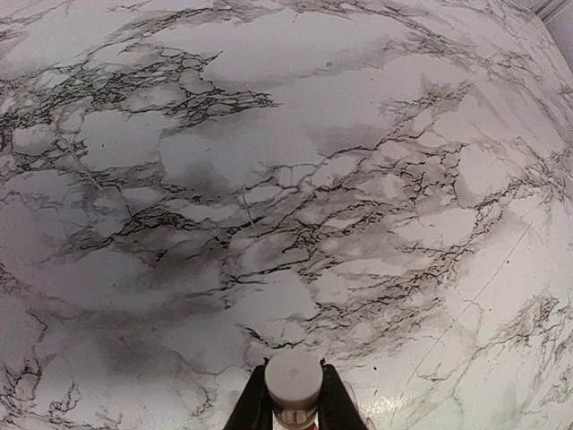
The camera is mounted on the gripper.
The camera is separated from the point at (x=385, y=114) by 19.8 centimeters.
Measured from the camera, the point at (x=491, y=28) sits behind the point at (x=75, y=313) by 15.1 centimeters.
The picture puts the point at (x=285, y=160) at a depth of 17.4 centimeters.
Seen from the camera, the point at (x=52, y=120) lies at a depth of 14.7 centimeters.
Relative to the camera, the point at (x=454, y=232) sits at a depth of 19.0 centimeters.
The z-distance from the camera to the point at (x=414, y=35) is 23.1 centimeters.
